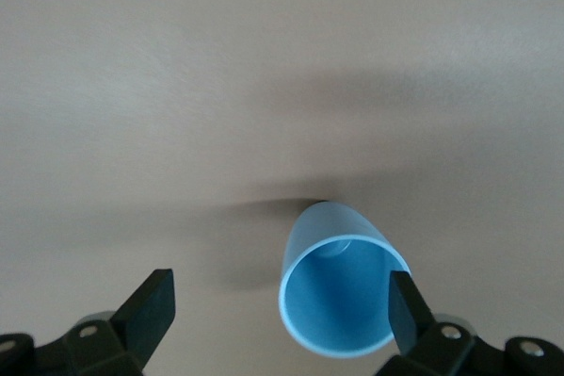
In the pointing direction, the distance still to close between the jaws and the blue cup near (340, 262) is 13.4cm.
In the photo, the blue cup near (340, 262) is found to the right of the gripper.
